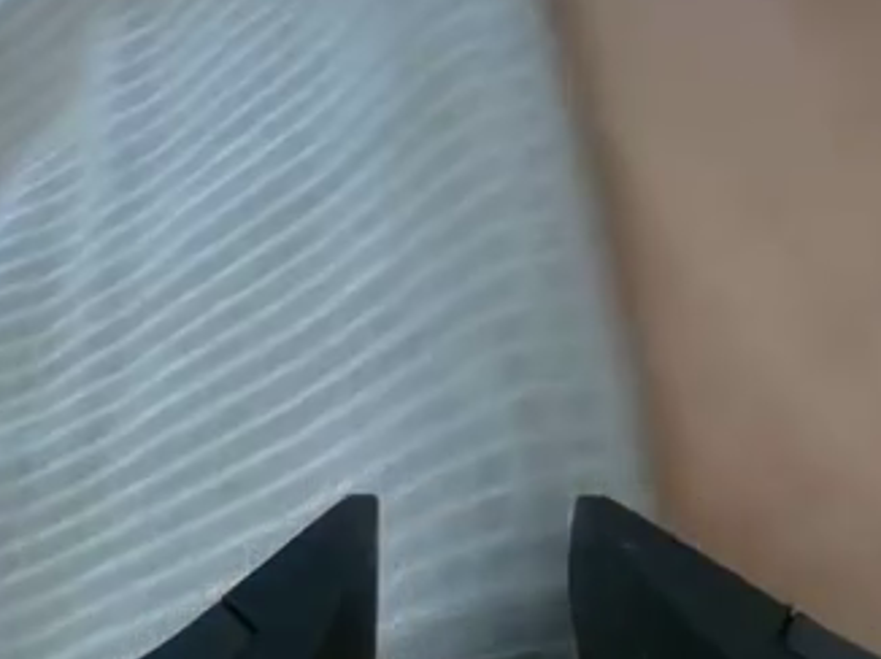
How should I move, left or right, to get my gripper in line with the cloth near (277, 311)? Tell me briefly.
Left for the cloth near (277, 311).
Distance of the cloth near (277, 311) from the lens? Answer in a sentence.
It's about 170 millimetres away.
